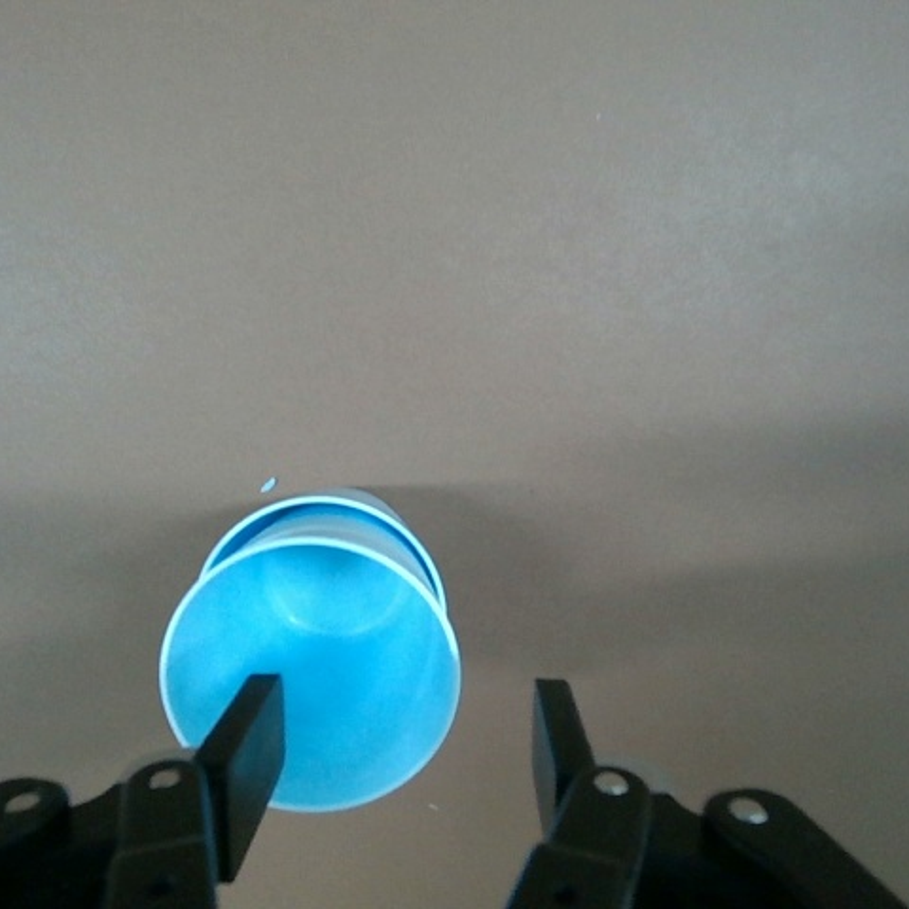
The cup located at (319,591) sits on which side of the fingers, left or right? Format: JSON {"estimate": "left"}
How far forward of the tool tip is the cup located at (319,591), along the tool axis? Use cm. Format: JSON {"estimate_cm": 12.4}
